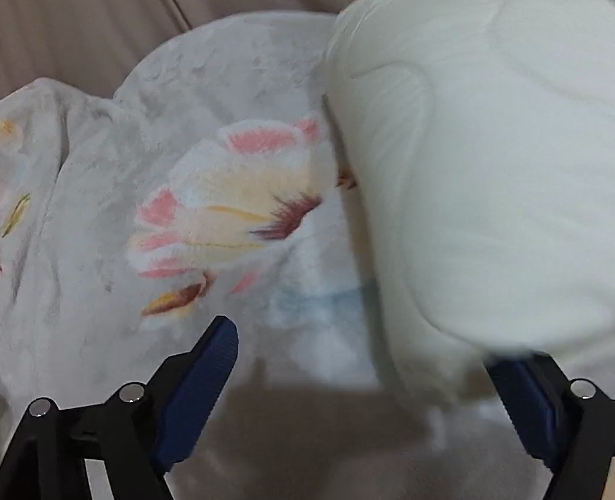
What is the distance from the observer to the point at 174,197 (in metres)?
0.294

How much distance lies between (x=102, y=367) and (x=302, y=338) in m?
0.134

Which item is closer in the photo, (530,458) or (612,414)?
(612,414)

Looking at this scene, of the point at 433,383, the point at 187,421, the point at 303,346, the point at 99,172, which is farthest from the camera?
the point at 99,172

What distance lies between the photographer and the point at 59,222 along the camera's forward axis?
311mm

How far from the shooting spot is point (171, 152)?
12.93 inches

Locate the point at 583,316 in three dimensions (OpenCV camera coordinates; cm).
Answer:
(8.1, 2.2, 8.5)

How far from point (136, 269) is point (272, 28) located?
32.2 cm

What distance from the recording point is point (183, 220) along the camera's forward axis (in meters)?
0.277

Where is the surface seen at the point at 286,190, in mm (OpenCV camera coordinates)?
(-16, -46, 278)

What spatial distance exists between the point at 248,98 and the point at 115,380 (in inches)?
11.35

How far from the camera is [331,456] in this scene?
5.59 inches

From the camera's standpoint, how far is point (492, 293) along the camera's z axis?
0.092m

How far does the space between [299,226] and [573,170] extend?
18.5 cm

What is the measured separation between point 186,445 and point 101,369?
16.2cm

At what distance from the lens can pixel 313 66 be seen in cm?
37.1

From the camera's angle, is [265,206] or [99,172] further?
[99,172]

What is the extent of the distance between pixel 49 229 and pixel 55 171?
101 millimetres

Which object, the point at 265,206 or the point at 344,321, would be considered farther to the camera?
the point at 265,206

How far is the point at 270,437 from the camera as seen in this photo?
0.154 metres

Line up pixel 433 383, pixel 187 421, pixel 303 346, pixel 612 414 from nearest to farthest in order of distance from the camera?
pixel 612 414
pixel 187 421
pixel 433 383
pixel 303 346

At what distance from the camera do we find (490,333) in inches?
3.51

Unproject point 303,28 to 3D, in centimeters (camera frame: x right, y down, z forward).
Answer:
(-1.2, -27.1, 39.0)
